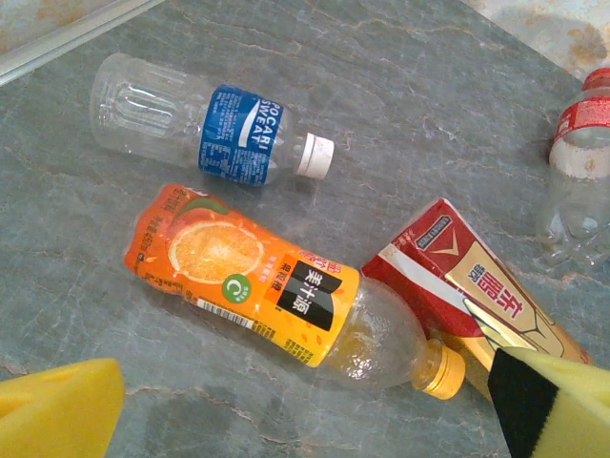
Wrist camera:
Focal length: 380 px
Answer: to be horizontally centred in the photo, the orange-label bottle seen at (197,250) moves right.
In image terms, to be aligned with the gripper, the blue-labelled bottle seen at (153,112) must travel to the right.
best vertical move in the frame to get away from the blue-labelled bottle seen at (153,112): down
